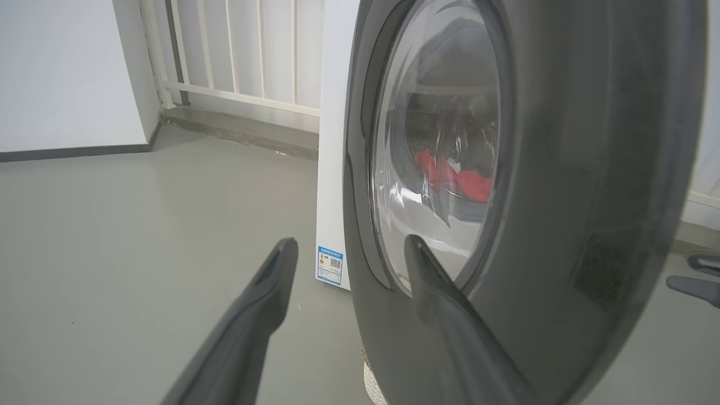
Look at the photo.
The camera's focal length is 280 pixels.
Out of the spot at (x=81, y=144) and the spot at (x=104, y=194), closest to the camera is the spot at (x=104, y=194).
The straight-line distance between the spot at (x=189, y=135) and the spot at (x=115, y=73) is 388 millimeters.
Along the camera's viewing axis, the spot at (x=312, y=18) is 959 millimeters out.
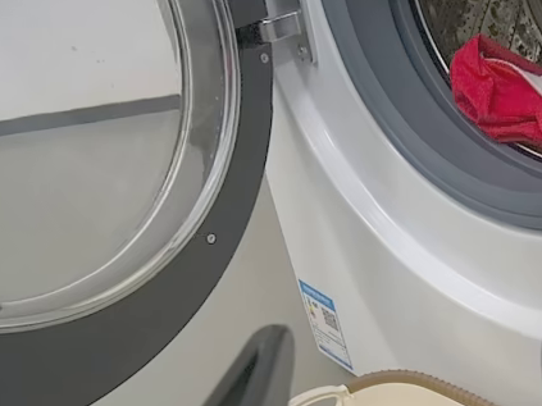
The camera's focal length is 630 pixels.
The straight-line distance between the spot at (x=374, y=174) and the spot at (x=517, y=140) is 120 millimeters.
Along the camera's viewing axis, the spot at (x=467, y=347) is 482 millimeters out.
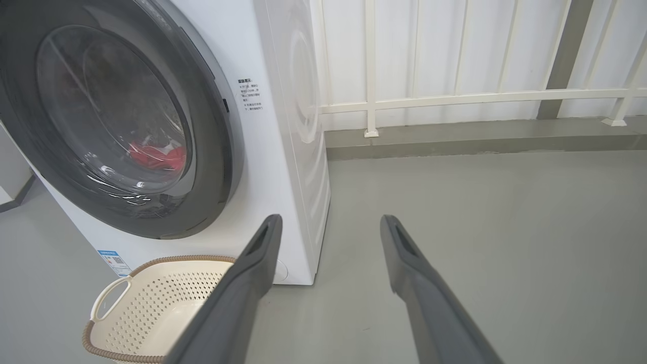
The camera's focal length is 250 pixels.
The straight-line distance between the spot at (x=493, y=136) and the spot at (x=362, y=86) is 595 millimeters.
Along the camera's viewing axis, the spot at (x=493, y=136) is 1023 millimeters out.
